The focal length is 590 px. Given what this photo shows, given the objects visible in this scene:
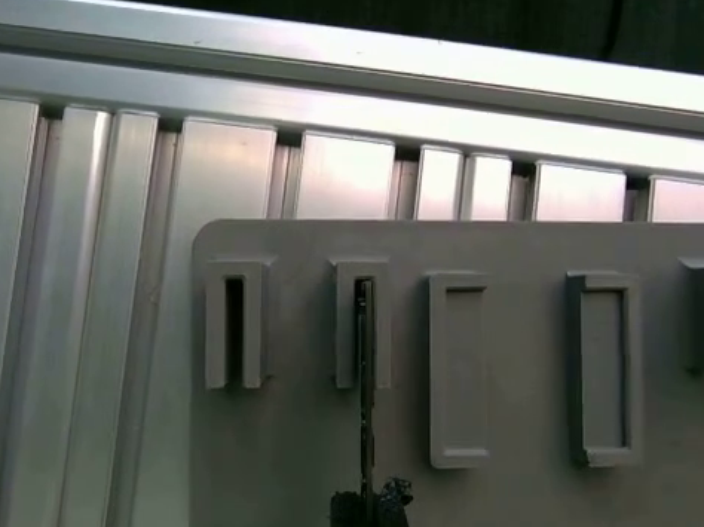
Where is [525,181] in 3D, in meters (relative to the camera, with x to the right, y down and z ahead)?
(0.059, -0.028, 0.204)

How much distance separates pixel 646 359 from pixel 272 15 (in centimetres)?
100.9

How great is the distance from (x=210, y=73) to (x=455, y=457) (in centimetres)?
14.6

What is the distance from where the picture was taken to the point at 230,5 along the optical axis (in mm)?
1046

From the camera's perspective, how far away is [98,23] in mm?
191

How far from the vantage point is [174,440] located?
184 mm

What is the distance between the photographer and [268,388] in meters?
0.184

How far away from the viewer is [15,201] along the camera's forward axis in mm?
186

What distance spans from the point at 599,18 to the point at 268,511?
116.4cm

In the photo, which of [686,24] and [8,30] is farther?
[686,24]

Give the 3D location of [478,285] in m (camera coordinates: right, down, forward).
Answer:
(0.038, 0.007, 0.179)

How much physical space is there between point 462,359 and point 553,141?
8.2 cm

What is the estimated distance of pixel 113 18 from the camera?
191mm

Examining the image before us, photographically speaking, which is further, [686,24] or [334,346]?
[686,24]

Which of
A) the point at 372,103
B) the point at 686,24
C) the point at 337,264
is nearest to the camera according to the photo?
the point at 337,264

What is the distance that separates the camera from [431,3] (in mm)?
1074

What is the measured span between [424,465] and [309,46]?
14.1 centimetres

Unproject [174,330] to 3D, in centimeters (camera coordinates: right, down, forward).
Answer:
(-5.7, 2.2, 18.7)

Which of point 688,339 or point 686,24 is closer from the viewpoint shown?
point 688,339

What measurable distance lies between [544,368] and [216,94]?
0.139 metres

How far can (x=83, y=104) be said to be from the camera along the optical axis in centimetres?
19.1

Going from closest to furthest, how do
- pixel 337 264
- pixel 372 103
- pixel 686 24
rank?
pixel 337 264 → pixel 372 103 → pixel 686 24

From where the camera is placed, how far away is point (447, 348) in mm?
179
